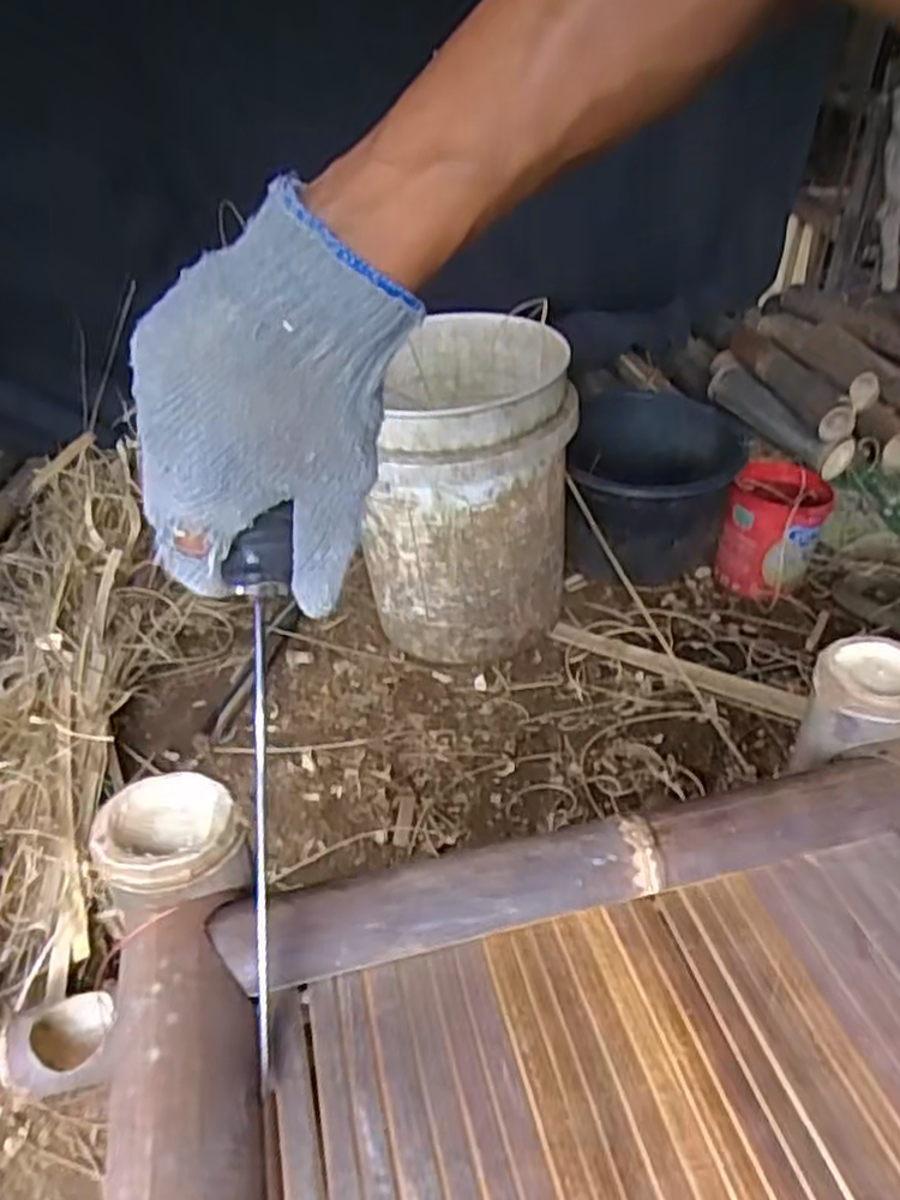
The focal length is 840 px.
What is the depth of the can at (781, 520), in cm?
122.6
